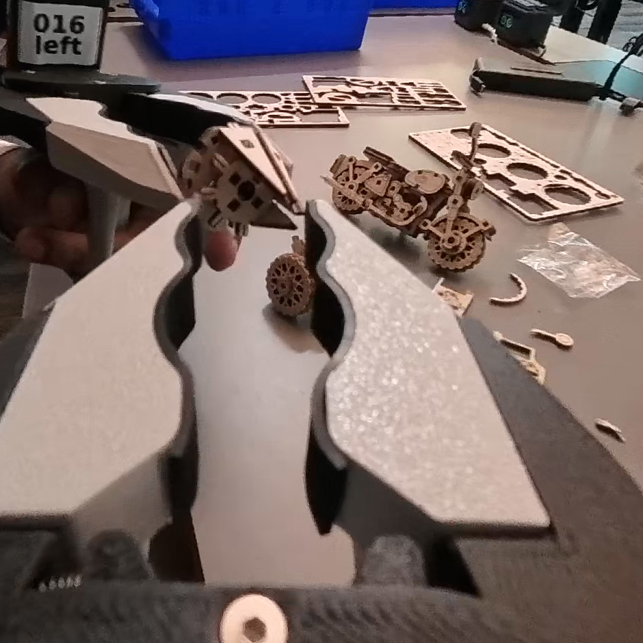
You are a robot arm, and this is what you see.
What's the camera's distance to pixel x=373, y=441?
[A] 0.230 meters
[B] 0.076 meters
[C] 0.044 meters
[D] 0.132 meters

B

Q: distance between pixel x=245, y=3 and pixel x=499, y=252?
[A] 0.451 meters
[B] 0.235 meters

A

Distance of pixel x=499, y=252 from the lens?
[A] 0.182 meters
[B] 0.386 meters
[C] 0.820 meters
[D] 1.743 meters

B

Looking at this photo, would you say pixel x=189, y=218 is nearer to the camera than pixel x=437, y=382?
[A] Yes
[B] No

B

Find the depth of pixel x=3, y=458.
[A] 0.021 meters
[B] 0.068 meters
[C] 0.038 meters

B

